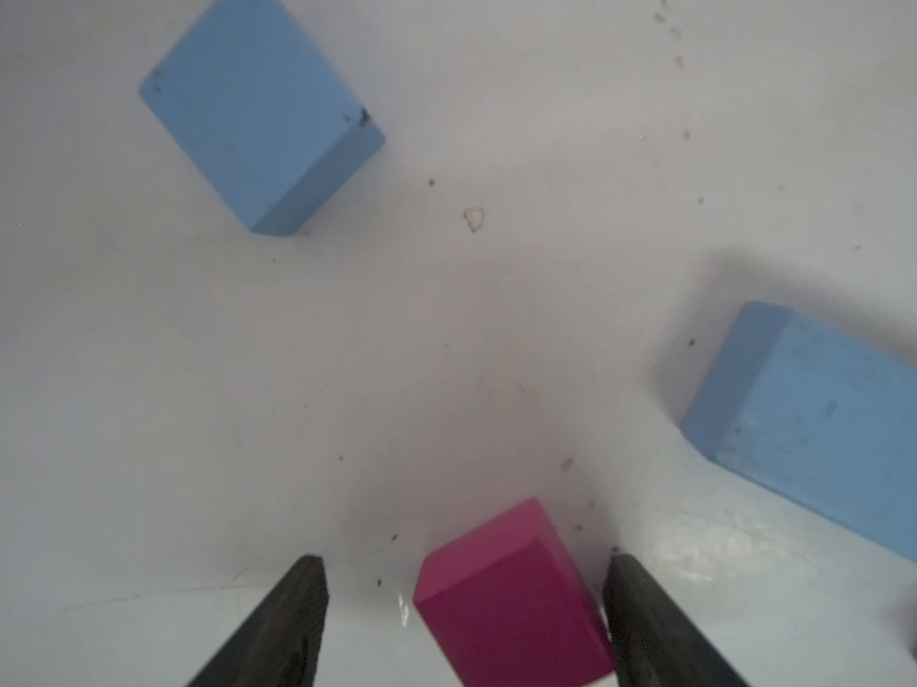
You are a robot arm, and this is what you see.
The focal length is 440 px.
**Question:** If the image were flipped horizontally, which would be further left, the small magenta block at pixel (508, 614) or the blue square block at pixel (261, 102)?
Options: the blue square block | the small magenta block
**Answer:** the small magenta block

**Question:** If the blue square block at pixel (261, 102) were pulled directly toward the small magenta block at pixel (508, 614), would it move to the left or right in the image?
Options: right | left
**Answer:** right

